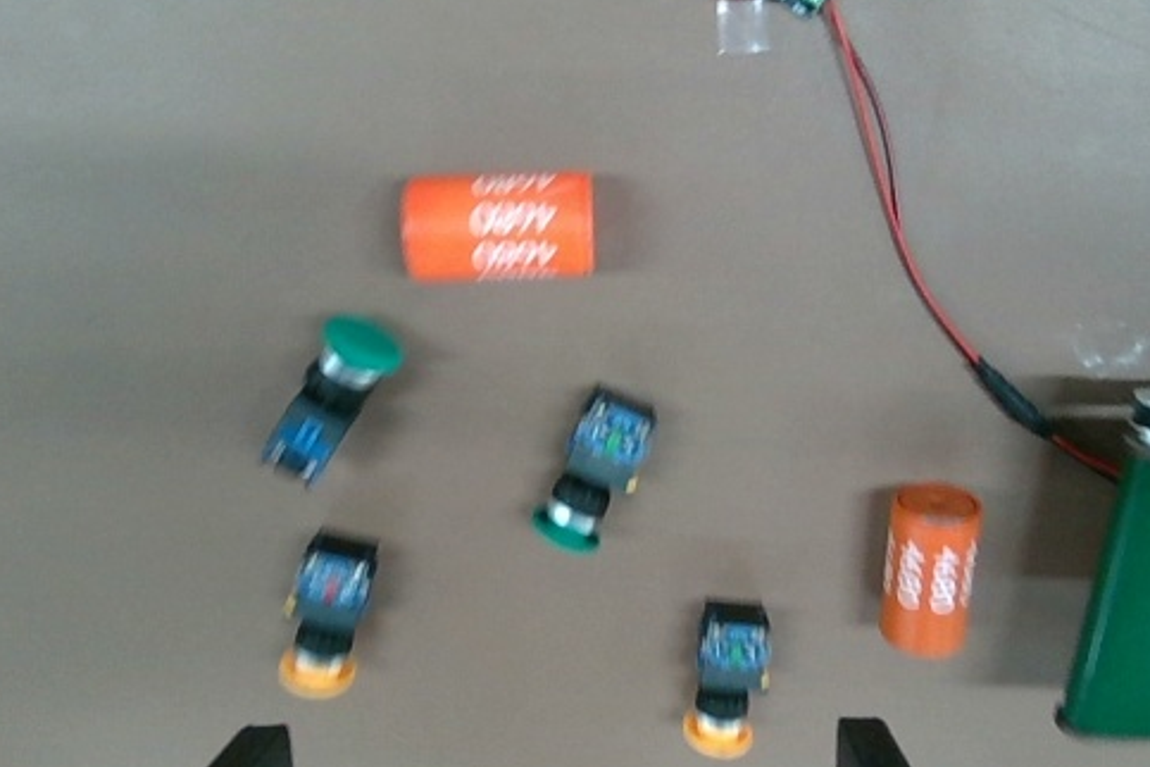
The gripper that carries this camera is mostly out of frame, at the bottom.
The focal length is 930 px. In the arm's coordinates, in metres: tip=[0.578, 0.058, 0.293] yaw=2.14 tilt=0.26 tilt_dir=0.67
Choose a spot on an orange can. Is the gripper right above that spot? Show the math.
Orange can: pixel (470, 227)
Spot straight below the gripper: (588, 309)
Gap right in the picture ≈ -0.048 m
Gap up in the picture ≈ 0.049 m
Picture right, in the arm's axes = (cos(yaw), sin(yaw)) = (cos(2.14), sin(2.14)) = (-0.539, 0.842)
Picture up, in the arm's axes = (-sin(yaw), cos(yaw)) = (-0.842, -0.539)
Move = gap right · picture right + gap up · picture up = -0.048 · (-0.539, 0.842) + 0.049 · (-0.842, -0.539) = (-0.015, -0.067) m
New position = tip + move = (0.578, 0.058) + (-0.015, -0.067) = (0.563, -0.009) m
Length of the move = √((-0.015)² + (-0.067)²) = 0.069 m
Lined up (within 0.02 m)? 0.069 ≥ 0.02, so no
